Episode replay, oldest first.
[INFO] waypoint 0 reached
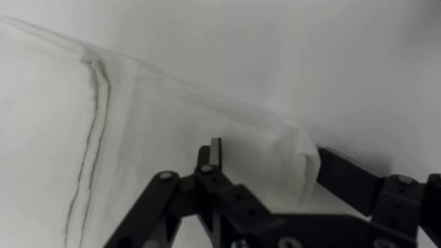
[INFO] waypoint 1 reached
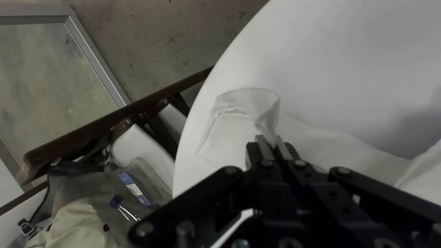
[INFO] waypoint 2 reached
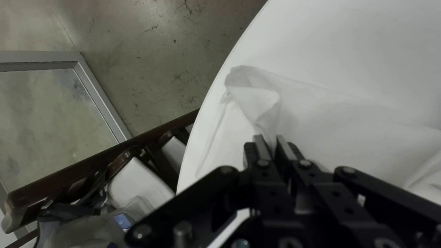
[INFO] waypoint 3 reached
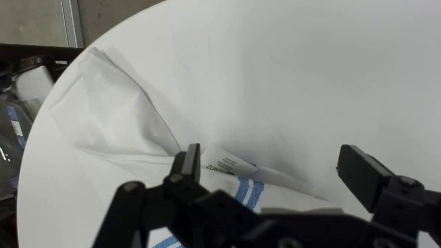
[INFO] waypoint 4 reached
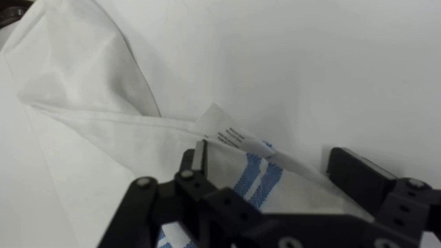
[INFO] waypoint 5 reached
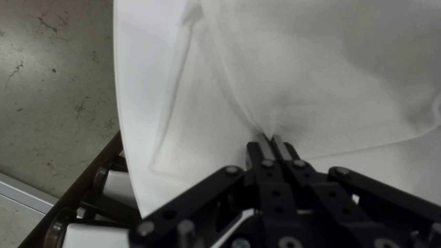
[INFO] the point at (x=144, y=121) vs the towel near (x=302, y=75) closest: the towel near (x=302, y=75)
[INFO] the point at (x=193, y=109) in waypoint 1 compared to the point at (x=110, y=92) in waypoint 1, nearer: the point at (x=193, y=109) in waypoint 1
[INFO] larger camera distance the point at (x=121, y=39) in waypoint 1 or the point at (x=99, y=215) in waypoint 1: the point at (x=121, y=39) in waypoint 1
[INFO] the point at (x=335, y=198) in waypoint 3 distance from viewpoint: 22.8cm
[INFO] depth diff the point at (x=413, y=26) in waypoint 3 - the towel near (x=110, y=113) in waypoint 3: -14.1cm
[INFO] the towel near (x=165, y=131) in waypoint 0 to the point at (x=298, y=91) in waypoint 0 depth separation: 3.2cm
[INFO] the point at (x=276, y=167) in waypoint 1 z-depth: 12.6cm
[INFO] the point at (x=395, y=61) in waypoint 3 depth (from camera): 19.1cm
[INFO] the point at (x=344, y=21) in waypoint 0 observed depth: 14.0cm
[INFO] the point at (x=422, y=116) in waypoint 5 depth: 15.5cm
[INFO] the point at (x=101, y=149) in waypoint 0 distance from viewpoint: 20.6cm
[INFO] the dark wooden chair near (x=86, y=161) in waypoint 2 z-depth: 57.4cm
